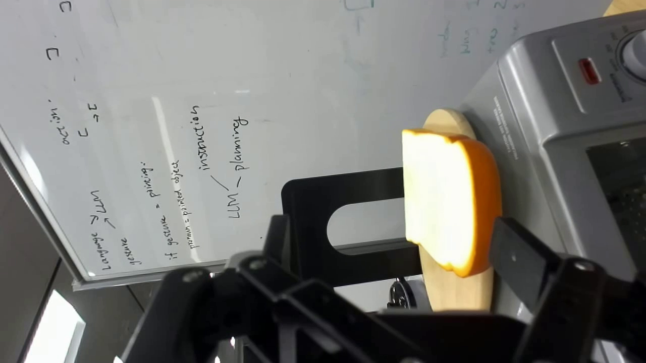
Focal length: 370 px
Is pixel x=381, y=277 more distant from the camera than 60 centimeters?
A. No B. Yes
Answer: A.
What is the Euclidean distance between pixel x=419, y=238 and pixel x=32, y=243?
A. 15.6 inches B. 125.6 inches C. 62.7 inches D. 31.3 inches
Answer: B.
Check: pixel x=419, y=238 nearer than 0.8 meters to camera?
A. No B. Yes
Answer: B.
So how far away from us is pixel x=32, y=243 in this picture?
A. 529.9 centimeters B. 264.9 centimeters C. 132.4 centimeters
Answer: B.
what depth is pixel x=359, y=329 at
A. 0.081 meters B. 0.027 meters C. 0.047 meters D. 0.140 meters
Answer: A.
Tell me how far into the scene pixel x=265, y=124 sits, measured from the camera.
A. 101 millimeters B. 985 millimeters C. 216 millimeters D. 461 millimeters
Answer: B.
